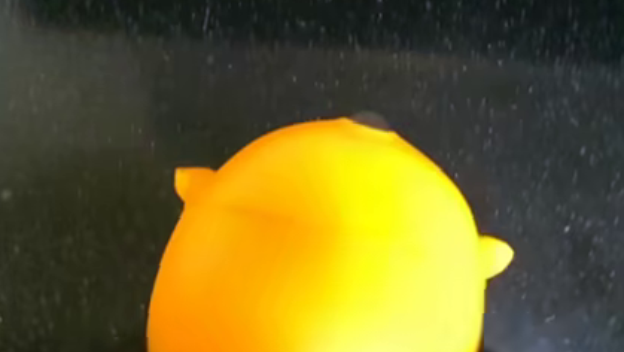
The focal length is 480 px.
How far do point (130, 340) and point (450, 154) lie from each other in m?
0.156

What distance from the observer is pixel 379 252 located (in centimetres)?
6.8

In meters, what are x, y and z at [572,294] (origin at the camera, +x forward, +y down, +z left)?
(0.196, 0.047, -0.103)

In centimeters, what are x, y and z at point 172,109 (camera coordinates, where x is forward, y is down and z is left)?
(22.0, -3.0, 6.5)

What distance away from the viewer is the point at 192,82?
0.223 meters

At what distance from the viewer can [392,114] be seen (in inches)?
8.56

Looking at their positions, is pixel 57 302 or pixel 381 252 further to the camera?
pixel 57 302

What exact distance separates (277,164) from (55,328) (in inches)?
6.65

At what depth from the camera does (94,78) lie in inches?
8.84

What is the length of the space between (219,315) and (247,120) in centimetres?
15.9

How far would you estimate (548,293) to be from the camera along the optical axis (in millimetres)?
196

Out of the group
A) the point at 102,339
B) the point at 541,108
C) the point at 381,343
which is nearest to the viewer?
the point at 381,343

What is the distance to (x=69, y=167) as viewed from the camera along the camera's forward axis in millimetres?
212

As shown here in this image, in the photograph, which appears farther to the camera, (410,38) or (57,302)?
(410,38)

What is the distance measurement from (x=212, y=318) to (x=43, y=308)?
16.8 centimetres

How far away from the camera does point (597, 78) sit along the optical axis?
0.725 feet

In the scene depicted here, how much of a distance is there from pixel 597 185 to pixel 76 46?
0.797 feet

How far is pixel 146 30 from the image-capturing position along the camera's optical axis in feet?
0.756

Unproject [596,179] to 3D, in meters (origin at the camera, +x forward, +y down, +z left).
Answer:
(0.208, 0.002, -0.118)

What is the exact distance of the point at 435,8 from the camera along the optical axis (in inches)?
9.10

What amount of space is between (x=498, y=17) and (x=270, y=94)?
110 mm

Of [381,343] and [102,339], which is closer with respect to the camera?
[381,343]

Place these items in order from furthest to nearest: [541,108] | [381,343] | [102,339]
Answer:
[541,108] > [102,339] > [381,343]
